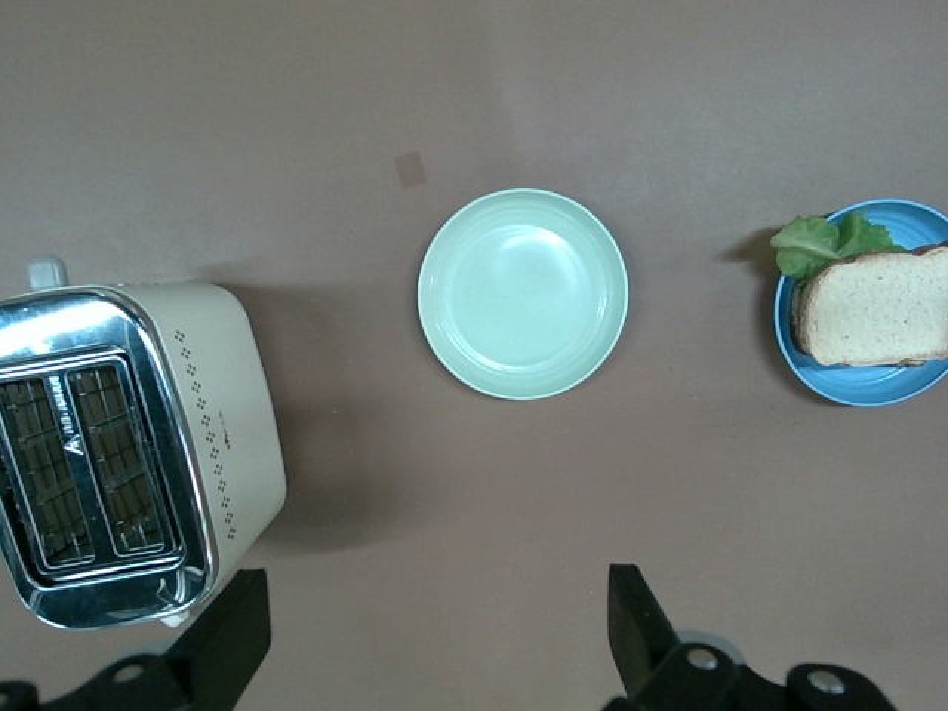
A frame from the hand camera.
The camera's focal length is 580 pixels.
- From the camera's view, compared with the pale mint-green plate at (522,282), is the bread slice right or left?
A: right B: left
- A: right
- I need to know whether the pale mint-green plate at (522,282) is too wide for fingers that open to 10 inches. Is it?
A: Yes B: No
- B: No
